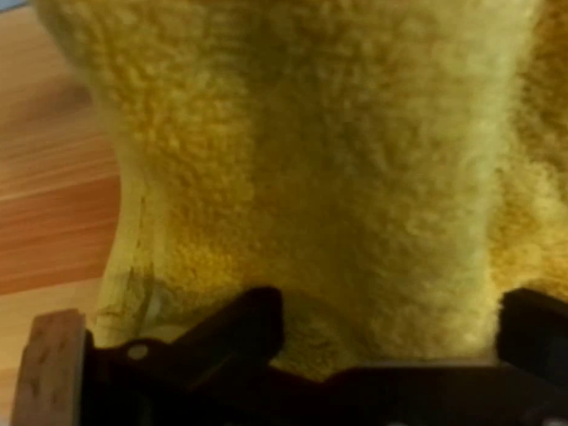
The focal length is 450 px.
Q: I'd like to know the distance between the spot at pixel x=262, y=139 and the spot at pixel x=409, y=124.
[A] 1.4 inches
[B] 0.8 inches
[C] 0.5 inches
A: [A] 1.4 inches
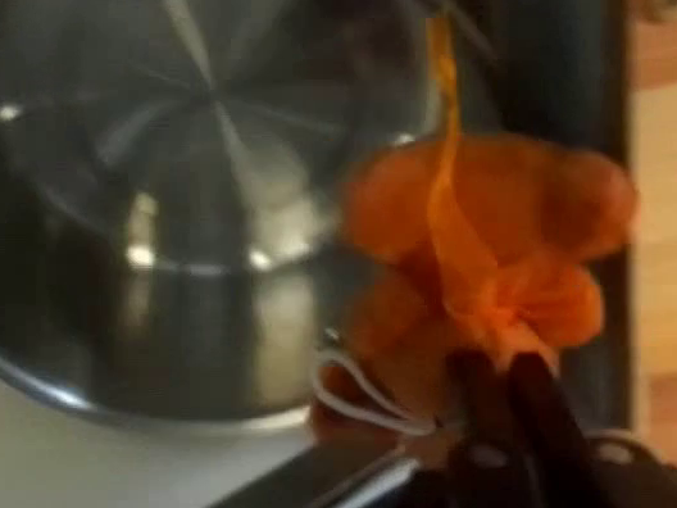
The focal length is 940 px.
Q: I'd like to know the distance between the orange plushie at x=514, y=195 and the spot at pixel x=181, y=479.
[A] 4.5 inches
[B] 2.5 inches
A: [A] 4.5 inches
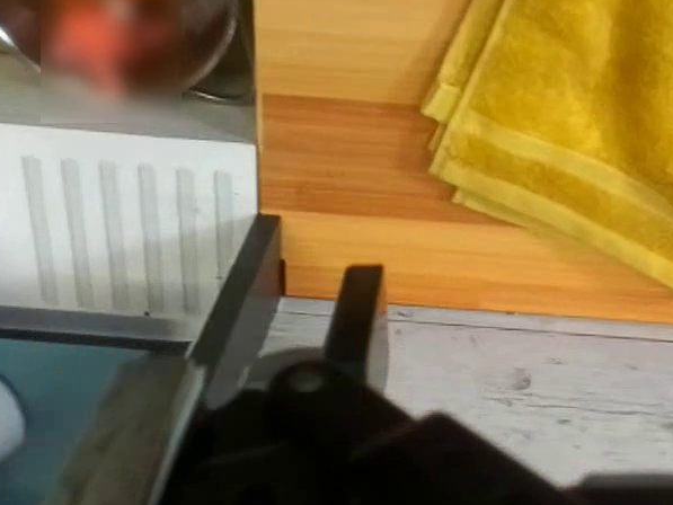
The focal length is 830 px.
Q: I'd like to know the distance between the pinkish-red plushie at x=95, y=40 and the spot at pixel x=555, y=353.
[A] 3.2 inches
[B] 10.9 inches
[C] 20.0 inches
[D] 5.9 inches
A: [B] 10.9 inches
